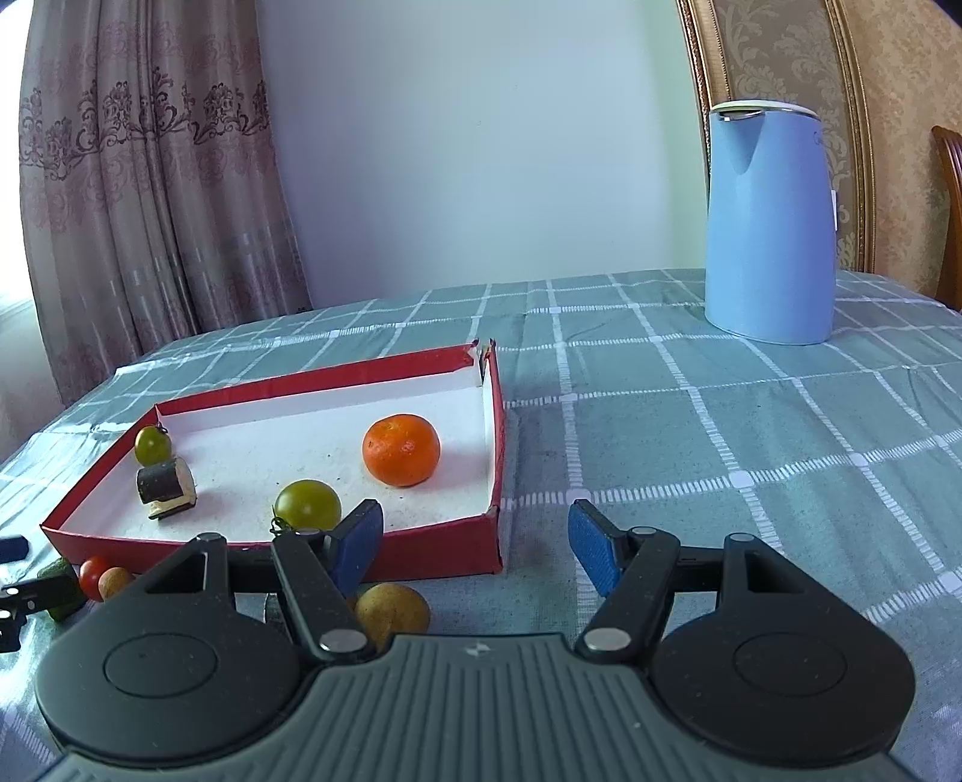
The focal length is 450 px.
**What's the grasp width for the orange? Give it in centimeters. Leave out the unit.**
4.4

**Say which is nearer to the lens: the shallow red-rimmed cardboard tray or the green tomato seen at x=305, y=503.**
green tomato

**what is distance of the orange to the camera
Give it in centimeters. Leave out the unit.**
24.2

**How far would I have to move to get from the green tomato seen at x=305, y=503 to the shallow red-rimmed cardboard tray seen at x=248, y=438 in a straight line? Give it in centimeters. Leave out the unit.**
16.4

